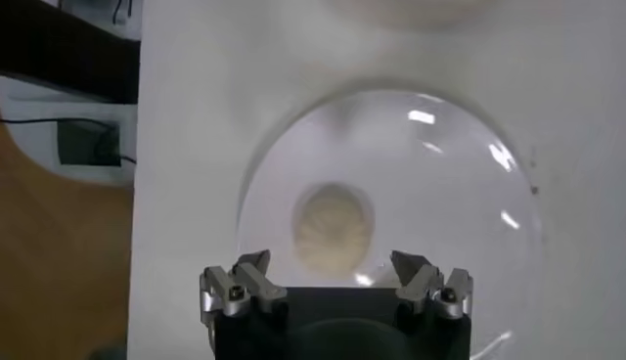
**Question:** Which is nearer to the camera, would you say: pixel 81,38 or pixel 72,309?
A) pixel 81,38
B) pixel 72,309
**Answer:** A

**Question:** Quick one: depth of pixel 445,78?
A) 35.9 cm
B) 16.9 cm
C) 8.0 cm
D) 76.2 cm
**Answer:** A

**Question:** I want to know how far pixel 180,184 is from the camera.
A) 58.6 cm
B) 21.4 cm
C) 35.4 cm
**Answer:** C

**Question:** What's the range from the camera to pixel 154,223?
A) 35.2 cm
B) 100.8 cm
C) 59.6 cm
D) 20.8 cm
**Answer:** A

**Question:** Tell me the distance from the viewpoint to pixel 542,292.
A) 21.9 cm
B) 35.3 cm
C) 57.0 cm
D) 13.5 cm
**Answer:** B

